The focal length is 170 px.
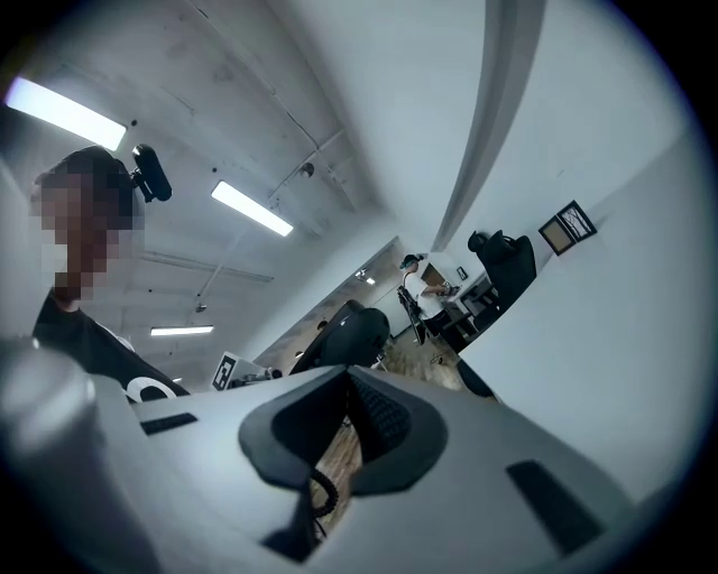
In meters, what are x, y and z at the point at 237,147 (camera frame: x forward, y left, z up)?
(1.256, 1.202, 1.440)

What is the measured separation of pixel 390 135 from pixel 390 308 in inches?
155.86

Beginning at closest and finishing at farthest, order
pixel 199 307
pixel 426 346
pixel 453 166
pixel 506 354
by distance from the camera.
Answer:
pixel 506 354, pixel 453 166, pixel 199 307, pixel 426 346

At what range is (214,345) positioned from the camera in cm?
373.9

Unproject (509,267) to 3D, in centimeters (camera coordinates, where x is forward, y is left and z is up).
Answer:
(80.6, -93.7, 11.3)

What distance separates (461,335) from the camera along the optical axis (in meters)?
1.850

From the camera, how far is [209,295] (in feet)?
8.996

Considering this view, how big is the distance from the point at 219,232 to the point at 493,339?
2.974 m

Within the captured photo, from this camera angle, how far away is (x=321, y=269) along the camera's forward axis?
3.407 m

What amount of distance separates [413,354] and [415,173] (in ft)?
11.213

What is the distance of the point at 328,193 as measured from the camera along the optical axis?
2.663 metres

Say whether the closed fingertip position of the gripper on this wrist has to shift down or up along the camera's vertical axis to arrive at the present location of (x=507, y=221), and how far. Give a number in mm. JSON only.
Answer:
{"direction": "up", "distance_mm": 537}

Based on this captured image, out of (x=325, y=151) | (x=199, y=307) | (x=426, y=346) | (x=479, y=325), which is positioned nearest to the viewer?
(x=479, y=325)

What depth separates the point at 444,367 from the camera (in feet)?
6.793

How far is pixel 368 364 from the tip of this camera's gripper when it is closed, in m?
0.073

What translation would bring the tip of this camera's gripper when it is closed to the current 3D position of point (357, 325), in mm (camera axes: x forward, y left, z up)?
(55, -11, 15)

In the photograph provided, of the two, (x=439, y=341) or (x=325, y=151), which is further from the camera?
(x=439, y=341)

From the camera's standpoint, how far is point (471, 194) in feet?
3.661

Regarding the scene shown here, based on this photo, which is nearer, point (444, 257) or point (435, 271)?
point (444, 257)

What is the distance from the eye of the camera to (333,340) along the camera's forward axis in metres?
0.168

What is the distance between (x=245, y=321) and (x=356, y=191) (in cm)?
390.7

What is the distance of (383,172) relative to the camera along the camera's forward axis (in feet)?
6.113

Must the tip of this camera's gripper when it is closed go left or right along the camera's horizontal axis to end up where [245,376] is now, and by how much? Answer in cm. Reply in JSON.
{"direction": "left", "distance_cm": 15.1}

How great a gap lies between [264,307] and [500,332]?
4.165 m

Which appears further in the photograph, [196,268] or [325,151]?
[196,268]

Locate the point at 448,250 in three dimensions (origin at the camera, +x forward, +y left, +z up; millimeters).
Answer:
(2375, -1444, 546)

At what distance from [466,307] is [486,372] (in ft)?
5.105
